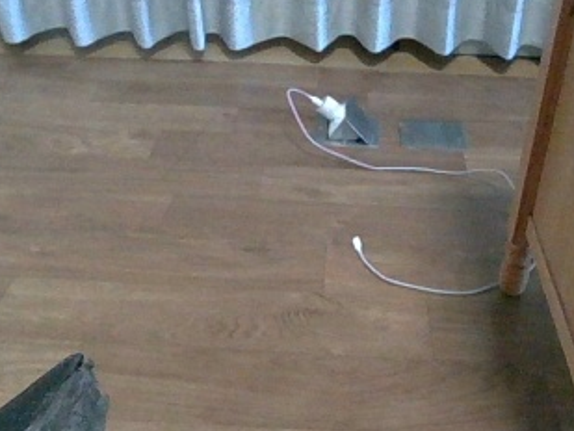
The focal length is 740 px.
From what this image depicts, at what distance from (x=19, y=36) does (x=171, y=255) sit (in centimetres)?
87.4

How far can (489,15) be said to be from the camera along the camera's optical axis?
167.4cm

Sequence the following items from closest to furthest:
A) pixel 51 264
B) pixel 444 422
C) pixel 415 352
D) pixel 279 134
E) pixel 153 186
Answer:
pixel 444 422
pixel 415 352
pixel 51 264
pixel 153 186
pixel 279 134

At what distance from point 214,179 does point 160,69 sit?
1.657ft

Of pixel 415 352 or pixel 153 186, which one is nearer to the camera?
pixel 415 352

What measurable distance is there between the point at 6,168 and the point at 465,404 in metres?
0.862

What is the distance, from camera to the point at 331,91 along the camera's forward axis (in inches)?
61.61

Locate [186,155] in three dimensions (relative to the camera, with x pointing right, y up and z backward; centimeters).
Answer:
(-17.5, 10.6, -132.3)

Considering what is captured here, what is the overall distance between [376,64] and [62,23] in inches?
27.84

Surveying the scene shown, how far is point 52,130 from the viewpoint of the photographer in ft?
4.569

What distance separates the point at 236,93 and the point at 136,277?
63.1 centimetres

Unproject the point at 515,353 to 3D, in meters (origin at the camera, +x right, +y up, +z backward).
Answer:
(0.281, -0.170, -0.894)

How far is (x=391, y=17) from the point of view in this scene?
166.9 cm

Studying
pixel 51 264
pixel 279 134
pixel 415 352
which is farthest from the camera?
pixel 279 134

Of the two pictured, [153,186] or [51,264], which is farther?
[153,186]

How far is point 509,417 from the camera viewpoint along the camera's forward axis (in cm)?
80.4

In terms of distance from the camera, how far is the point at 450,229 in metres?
1.128

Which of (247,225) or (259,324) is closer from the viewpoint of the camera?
(259,324)

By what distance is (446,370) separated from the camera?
2.854ft

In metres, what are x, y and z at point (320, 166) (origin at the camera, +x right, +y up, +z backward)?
(0.059, 0.085, -1.290)

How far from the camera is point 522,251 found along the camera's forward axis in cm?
94.8

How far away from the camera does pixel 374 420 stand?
80.5cm

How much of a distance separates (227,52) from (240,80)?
0.538ft
